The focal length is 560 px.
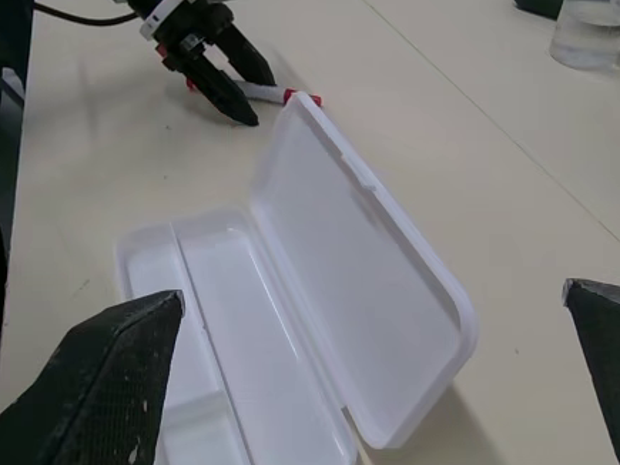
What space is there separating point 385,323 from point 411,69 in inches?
14.58

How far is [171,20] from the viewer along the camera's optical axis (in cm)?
42.9

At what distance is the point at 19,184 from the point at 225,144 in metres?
0.153

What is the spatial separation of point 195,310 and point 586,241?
26.6 centimetres

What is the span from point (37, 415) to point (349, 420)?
230 mm

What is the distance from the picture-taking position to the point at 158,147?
17.47 inches

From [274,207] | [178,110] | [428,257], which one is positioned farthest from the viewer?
[178,110]

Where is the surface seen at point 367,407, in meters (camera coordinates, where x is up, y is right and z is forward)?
(-0.081, 0.026, 0.259)

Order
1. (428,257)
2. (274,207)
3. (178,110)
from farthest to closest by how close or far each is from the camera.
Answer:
1. (178,110)
2. (274,207)
3. (428,257)

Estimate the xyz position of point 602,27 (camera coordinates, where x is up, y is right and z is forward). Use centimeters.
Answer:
(19.3, 27.6, 52.6)

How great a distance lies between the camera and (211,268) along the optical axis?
0.341 m

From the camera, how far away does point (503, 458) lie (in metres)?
0.264

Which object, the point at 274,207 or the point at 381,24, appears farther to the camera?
the point at 381,24

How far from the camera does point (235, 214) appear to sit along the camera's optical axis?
14.69 inches

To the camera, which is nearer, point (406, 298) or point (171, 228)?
point (406, 298)

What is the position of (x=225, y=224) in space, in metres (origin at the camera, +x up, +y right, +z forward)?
(0.005, -0.056, 0.369)

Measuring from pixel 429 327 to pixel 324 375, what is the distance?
84mm

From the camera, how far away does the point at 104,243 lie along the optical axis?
0.364 meters

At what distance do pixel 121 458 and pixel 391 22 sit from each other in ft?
2.059

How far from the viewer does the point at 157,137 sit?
454 millimetres

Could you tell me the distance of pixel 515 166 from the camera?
0.443 metres

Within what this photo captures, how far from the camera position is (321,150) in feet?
0.989
